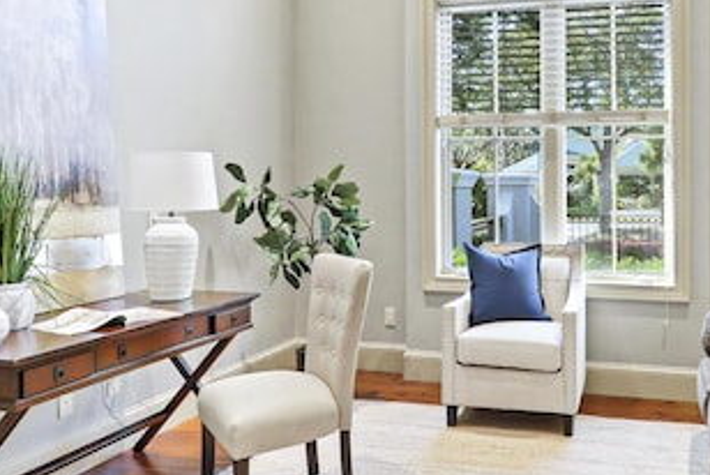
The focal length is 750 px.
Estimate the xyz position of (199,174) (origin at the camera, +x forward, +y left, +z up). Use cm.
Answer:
(348, 67, 28)

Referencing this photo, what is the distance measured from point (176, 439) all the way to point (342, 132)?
217 centimetres

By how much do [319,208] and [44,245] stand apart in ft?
6.68

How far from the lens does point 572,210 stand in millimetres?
4454

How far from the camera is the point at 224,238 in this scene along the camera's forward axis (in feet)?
14.8

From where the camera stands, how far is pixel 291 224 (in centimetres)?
465

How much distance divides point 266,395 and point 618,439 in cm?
177

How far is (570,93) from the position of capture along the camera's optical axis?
442cm

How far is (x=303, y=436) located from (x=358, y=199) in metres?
2.05

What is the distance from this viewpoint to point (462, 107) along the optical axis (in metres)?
4.72

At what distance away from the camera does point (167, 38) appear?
4008 mm

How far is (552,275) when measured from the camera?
13.2 ft

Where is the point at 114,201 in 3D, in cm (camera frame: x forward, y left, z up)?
(363, 106, 17)

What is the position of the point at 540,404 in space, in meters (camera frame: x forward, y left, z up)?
(3.64, -0.92, -0.83)

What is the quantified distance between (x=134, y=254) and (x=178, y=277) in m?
0.51

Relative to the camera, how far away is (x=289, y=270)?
15.0 ft

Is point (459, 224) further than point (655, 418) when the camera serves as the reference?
Yes

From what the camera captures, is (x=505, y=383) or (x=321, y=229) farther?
(x=321, y=229)

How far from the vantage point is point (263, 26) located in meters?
4.83

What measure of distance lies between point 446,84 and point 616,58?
109 centimetres

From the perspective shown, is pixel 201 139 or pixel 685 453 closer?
pixel 685 453
